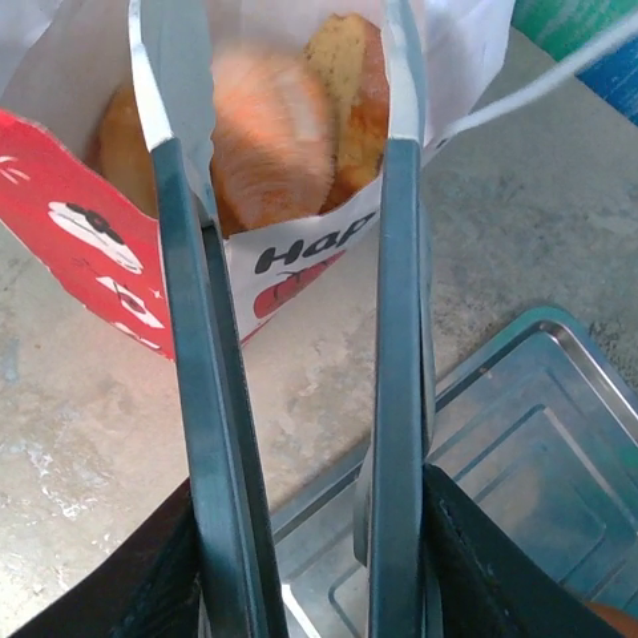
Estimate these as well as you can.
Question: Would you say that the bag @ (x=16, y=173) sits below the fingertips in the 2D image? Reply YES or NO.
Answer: NO

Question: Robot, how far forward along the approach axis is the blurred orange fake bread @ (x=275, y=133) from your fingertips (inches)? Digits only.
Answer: 8.2

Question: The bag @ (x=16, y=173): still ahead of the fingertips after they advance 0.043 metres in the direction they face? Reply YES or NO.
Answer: YES

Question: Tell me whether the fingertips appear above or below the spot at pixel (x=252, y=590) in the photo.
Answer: above

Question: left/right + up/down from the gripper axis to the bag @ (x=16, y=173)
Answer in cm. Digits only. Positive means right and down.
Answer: (-9.2, -3.9)

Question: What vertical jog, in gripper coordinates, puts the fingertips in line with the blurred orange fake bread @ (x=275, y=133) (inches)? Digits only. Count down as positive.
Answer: -1.3

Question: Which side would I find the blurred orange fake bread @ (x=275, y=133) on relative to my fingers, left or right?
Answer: left

